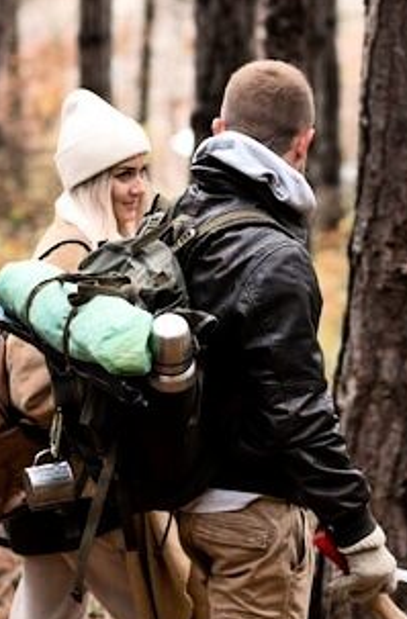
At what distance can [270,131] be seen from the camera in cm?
739

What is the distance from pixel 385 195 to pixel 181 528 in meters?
2.95

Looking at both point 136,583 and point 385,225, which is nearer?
point 136,583

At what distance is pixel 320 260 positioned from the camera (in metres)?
30.6

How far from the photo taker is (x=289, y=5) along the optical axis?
53.1ft

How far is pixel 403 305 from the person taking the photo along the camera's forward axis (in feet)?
32.9

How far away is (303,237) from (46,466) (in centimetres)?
105

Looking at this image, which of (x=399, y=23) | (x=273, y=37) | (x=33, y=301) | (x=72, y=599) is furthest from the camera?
(x=273, y=37)

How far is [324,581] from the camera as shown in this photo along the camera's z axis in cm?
1041

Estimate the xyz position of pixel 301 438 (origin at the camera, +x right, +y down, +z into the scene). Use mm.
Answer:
(247, 324, 6867)

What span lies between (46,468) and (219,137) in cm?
106

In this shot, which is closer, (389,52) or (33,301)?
(33,301)

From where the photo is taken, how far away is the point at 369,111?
32.9 feet

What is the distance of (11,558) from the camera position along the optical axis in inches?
575

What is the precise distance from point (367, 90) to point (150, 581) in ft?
9.53

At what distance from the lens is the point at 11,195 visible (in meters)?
35.6

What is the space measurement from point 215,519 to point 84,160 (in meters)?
1.38

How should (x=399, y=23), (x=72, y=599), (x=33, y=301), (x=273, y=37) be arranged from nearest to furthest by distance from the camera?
(x=33, y=301)
(x=72, y=599)
(x=399, y=23)
(x=273, y=37)

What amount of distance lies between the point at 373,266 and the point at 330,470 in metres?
3.26

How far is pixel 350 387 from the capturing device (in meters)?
10.3

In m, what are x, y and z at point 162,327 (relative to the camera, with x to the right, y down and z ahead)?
(-0.10, 0.04, 6.39)

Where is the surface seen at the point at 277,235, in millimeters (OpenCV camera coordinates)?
(191, -191, 7068)

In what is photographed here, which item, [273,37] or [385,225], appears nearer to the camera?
[385,225]
